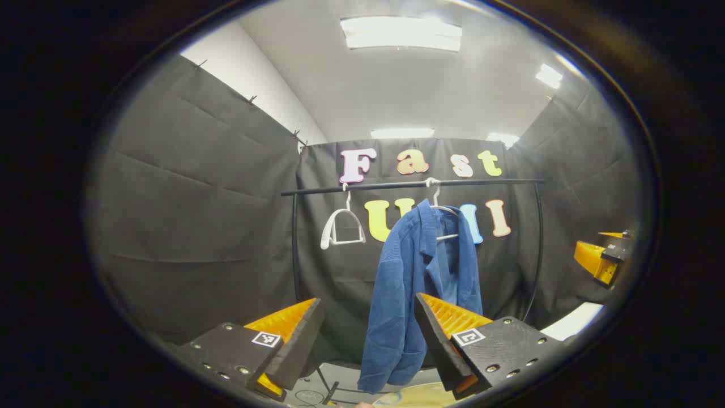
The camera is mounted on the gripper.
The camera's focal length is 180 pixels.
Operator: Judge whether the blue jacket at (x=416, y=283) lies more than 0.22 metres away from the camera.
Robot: Yep
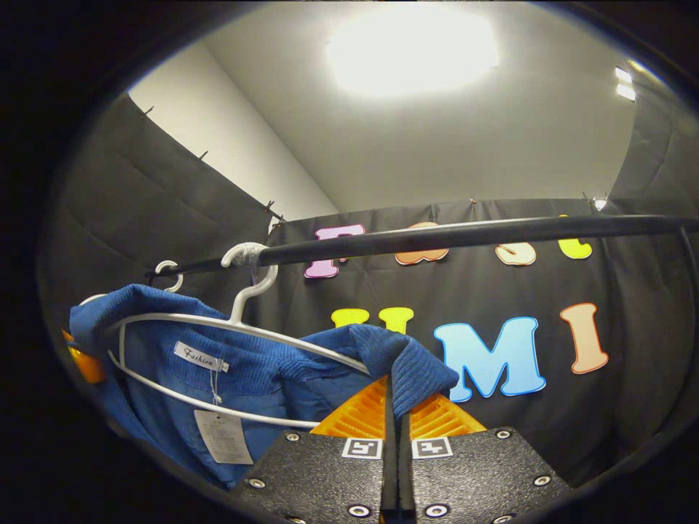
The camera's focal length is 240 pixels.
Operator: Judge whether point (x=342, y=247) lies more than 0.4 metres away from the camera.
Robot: Nope
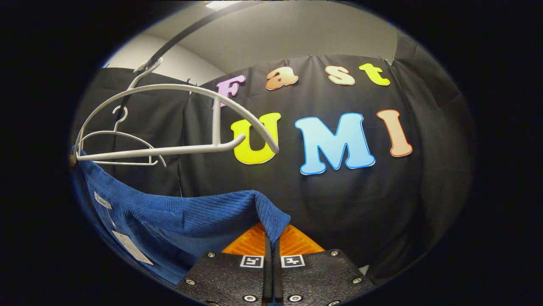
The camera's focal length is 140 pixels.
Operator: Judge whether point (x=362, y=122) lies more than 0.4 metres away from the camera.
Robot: Yep
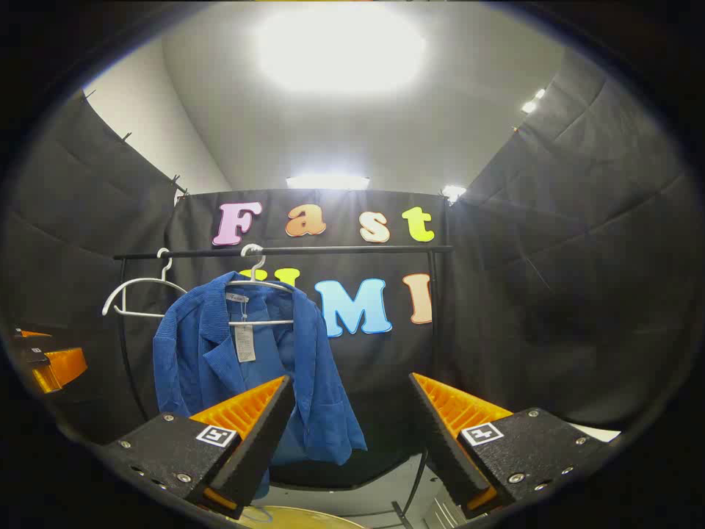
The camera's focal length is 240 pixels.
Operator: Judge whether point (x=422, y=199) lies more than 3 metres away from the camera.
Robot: Nope
